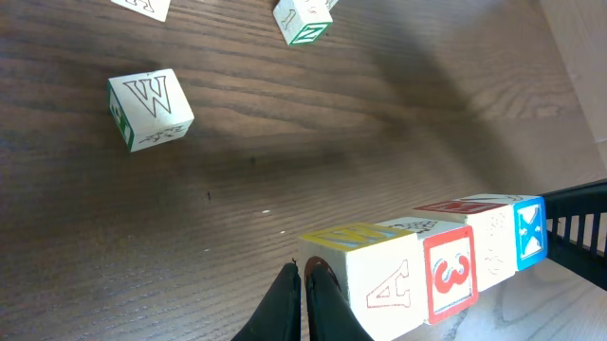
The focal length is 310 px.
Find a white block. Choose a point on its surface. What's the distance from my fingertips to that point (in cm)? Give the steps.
Where the fingertips would meet: at (302, 280), depth ≈ 9.5 cm
White block: at (150, 110), depth ≈ 14.8 cm
Ahead = object depth - fingertip depth = 14.8 - 9.5 = 5.3 cm
Right of the fingertips ≈ -7.4 cm
Down from the fingertips ≈ -6.3 cm
Straight-line distance = sqrt(ahead^2 + right^2 + down^2) = sqrt(5.3^2 + (-7.4)^2 + (-6.3)^2) = 11.1 cm
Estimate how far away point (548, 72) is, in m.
0.601
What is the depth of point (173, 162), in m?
0.177
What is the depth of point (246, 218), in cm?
19.3
